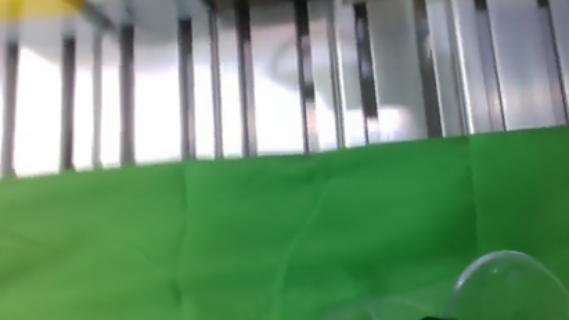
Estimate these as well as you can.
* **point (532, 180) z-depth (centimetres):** 36.2
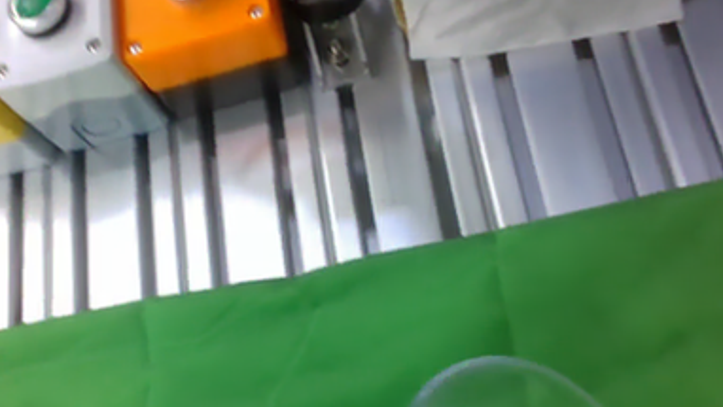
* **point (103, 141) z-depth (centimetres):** 47.3
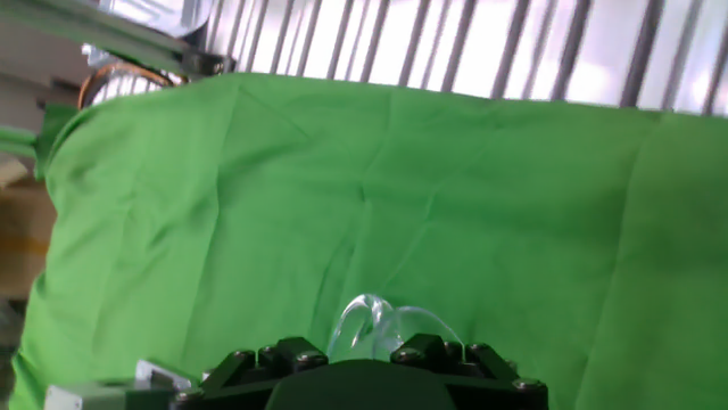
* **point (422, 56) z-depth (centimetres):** 37.4
